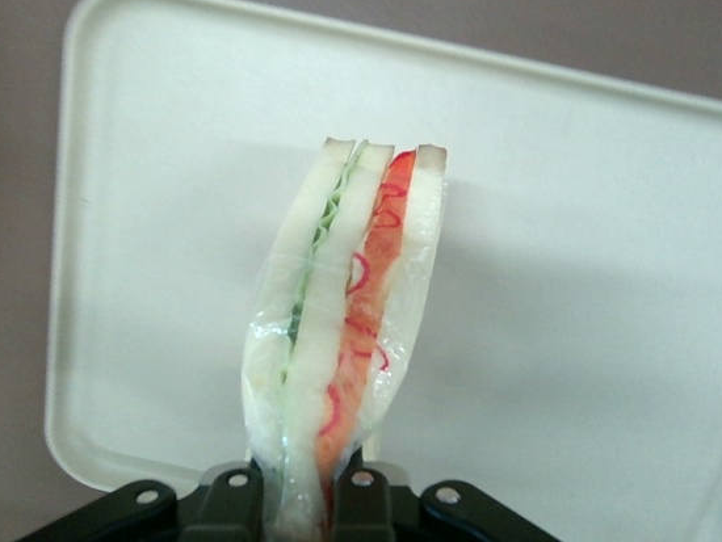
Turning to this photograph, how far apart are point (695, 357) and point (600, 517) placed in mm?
104

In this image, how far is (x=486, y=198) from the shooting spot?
0.246m

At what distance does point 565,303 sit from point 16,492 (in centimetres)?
33.8

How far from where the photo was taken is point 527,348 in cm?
26.3

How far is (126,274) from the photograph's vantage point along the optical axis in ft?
0.873

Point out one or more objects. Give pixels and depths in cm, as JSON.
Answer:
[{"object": "tray", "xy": [587, 256], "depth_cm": 25.0}, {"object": "wrapped sandwich", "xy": [343, 310], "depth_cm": 13.5}]

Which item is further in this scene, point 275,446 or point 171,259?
point 171,259

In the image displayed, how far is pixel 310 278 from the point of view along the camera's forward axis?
0.140 m

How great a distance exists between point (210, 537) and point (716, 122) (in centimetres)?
26.3

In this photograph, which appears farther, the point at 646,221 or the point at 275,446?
the point at 646,221

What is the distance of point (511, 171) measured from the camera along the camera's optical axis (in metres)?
0.243

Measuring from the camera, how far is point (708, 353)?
0.850ft

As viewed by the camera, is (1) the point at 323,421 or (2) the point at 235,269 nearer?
(1) the point at 323,421

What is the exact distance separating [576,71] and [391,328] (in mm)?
168

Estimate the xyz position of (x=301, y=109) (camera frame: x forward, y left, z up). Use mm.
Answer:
(242, 28, 77)

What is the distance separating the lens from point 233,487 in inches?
4.45

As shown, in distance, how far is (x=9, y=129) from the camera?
9.93 inches

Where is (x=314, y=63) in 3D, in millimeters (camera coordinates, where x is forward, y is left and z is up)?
(236, 22, 96)
